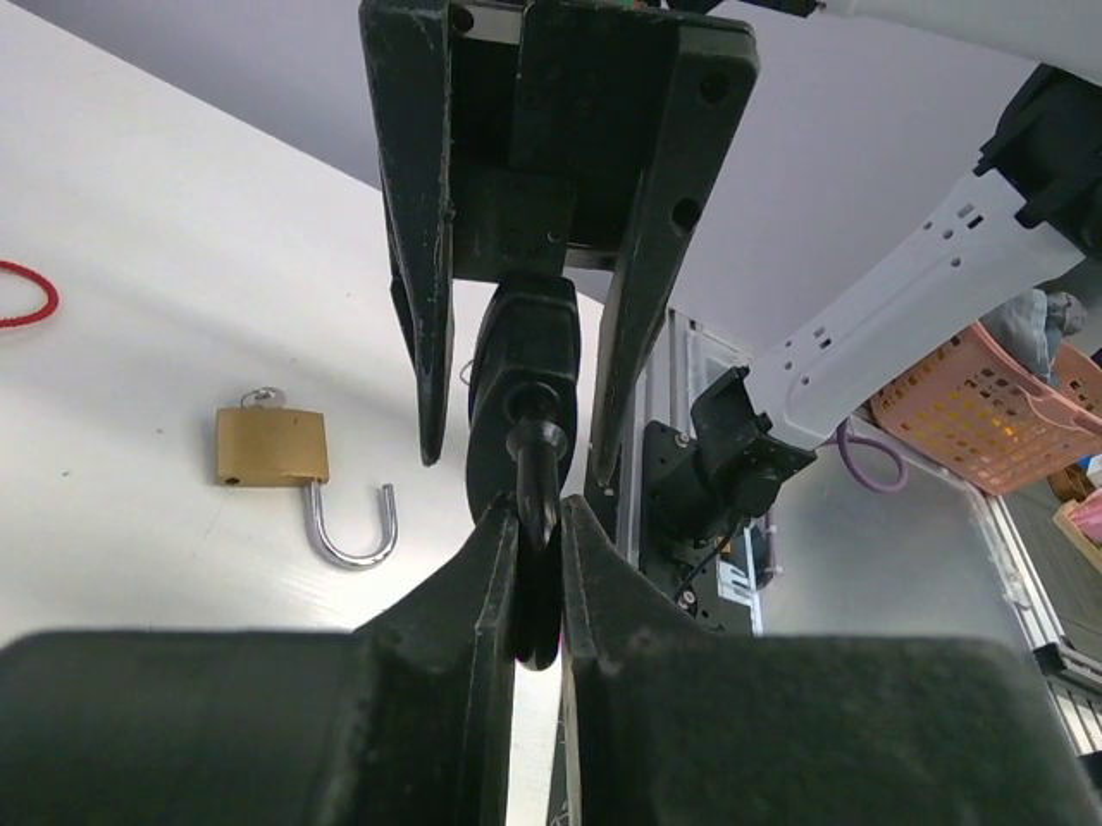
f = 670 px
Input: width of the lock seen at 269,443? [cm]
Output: 6.5 cm
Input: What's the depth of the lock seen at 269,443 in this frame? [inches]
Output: 16.7 in
